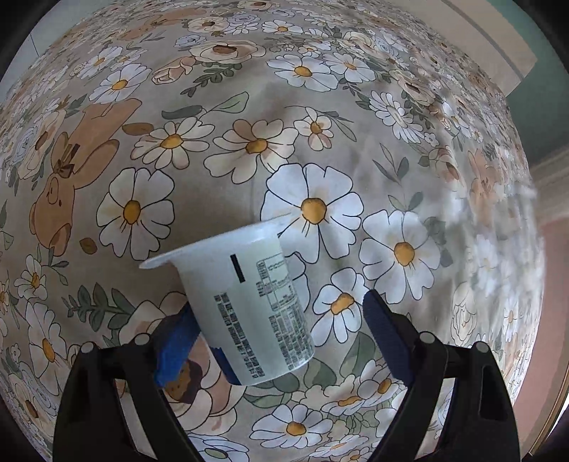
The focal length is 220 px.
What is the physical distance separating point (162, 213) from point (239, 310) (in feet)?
0.284

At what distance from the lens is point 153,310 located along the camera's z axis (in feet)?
0.346

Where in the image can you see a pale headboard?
(498, 46)

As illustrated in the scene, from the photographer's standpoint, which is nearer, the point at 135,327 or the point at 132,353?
the point at 132,353

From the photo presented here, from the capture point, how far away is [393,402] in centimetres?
12.1

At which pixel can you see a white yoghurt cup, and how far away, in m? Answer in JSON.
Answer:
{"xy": [248, 305], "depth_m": 0.077}

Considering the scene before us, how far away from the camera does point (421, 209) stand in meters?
0.171

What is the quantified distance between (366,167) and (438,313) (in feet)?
0.469

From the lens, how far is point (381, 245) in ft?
0.500

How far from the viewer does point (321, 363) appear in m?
0.121

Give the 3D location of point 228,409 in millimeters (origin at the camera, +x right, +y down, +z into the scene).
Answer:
(-36, 107, 99)

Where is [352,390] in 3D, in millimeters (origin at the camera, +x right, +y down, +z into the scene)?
(46, 108, 119)

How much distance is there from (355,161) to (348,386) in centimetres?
17.2

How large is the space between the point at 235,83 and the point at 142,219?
146mm

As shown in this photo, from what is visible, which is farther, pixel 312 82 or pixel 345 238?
pixel 312 82

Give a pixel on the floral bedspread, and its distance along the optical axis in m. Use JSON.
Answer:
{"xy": [320, 106], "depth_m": 0.174}

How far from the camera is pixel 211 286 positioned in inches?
2.95

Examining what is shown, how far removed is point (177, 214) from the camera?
0.402 feet

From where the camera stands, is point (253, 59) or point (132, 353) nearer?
point (132, 353)

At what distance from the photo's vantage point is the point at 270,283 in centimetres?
8.2
